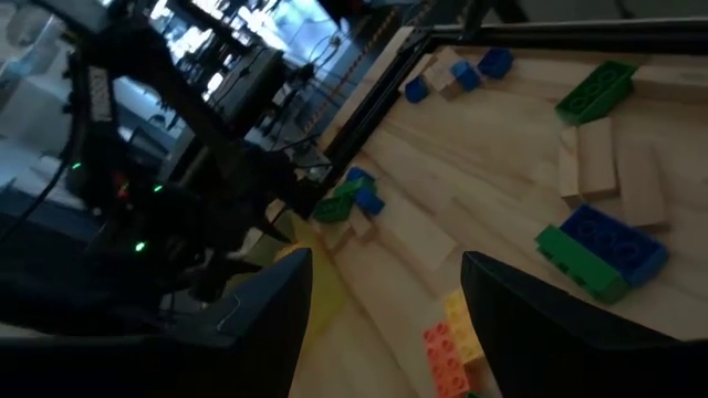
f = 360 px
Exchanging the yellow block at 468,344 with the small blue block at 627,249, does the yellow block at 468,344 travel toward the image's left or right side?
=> right
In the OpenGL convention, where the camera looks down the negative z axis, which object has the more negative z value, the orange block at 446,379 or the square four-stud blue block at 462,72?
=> the square four-stud blue block
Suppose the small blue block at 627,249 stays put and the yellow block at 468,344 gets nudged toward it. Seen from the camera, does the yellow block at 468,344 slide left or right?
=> right
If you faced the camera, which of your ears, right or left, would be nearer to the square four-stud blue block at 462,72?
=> left
